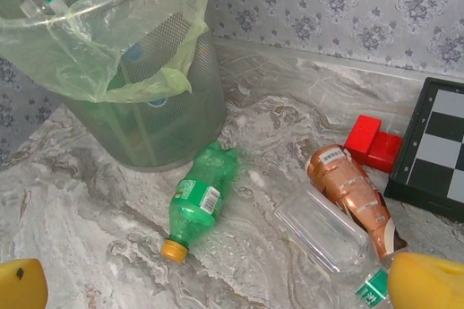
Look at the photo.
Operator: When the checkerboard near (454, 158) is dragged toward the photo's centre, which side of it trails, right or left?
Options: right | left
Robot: right
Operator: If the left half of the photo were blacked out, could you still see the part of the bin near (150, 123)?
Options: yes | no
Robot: no
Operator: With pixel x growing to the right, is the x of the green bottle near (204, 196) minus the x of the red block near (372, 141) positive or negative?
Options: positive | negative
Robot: negative
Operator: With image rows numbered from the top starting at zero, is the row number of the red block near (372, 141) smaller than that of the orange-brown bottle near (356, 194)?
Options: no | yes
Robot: yes
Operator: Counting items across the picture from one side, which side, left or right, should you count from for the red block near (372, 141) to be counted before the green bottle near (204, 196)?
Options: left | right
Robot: right
